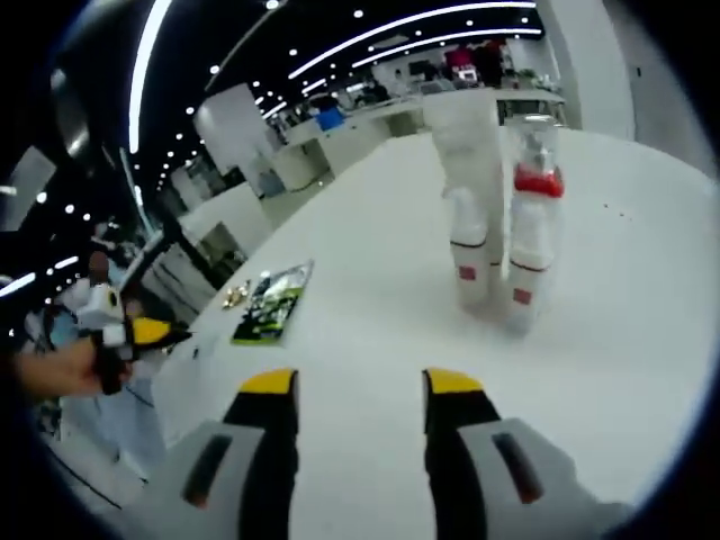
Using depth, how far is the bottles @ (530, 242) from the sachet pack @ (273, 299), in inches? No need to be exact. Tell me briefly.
Best guess: 13 inches.

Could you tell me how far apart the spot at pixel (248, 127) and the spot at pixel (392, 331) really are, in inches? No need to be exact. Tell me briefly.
That's roughly 186 inches.

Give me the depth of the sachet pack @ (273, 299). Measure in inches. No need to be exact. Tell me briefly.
The depth is 13 inches.

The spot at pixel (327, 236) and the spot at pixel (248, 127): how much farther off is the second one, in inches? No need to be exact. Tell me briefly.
It's 120 inches deeper.

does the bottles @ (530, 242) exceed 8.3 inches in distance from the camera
Nope

